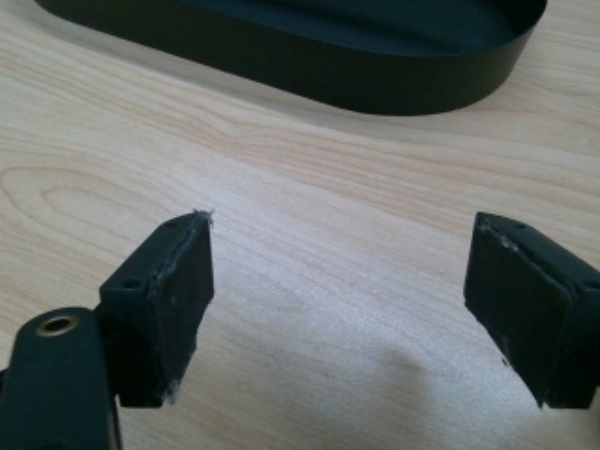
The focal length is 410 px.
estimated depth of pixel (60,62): 19.6 centimeters
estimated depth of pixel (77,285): 13.0 centimeters
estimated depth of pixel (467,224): 15.0 centimeters
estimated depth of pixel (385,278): 13.5 centimeters
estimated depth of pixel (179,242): 8.3 centimeters
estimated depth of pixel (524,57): 21.3 centimeters
